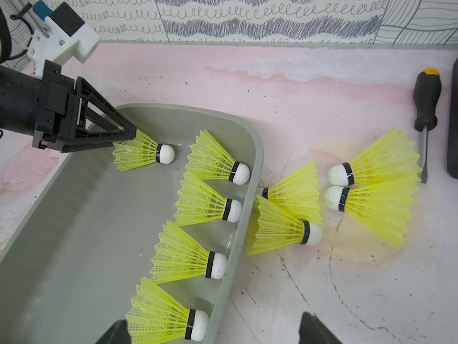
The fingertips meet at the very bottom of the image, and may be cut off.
| the shuttlecock at (212, 164) separation from fingertips | 21 centimetres |
| L/R of the screwdriver w.r.t. gripper | Right |
| side offset from the jaws to the shallow grey plastic storage box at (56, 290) | 20 centimetres to the left |
| the screwdriver forward separation from the gripper tips along the gripper's axis | 26 centimetres |
| fingertips to the shallow grey plastic storage box along approach axis | 15 centimetres |
